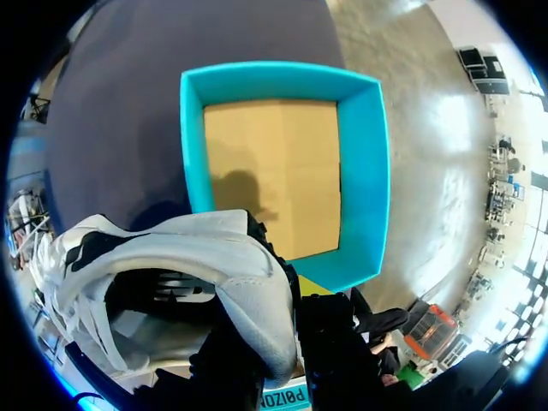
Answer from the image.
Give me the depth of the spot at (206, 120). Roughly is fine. 28 cm
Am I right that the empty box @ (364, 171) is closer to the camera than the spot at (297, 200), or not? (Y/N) Y
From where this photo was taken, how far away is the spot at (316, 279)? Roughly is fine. 33 cm
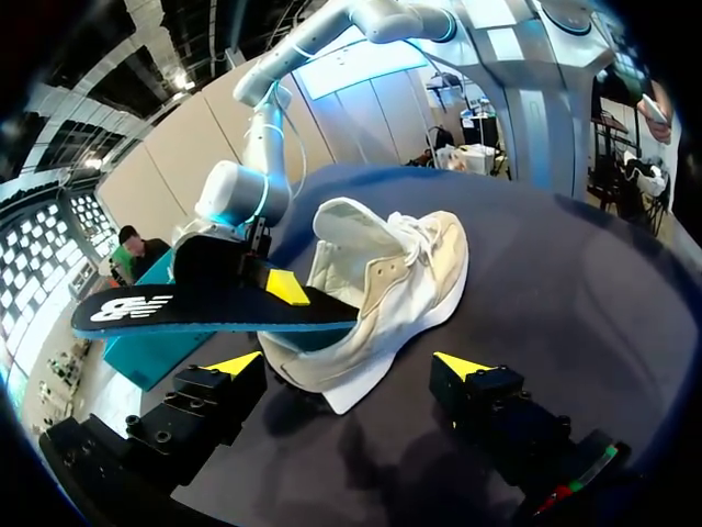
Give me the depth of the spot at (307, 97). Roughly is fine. 171 cm
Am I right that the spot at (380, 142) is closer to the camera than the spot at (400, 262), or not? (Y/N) N
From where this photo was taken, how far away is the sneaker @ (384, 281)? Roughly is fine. 19 cm
